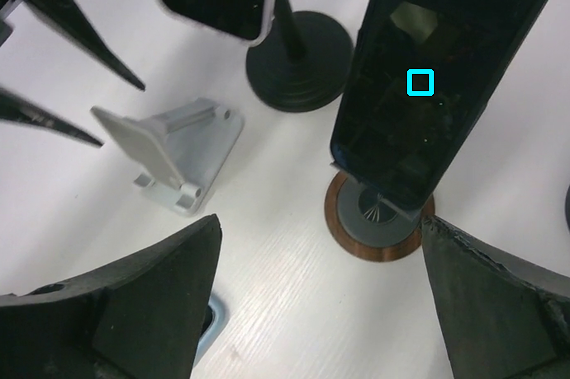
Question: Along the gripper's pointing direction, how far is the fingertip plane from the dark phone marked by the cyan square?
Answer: about 0.075 m

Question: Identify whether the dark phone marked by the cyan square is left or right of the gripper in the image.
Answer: right

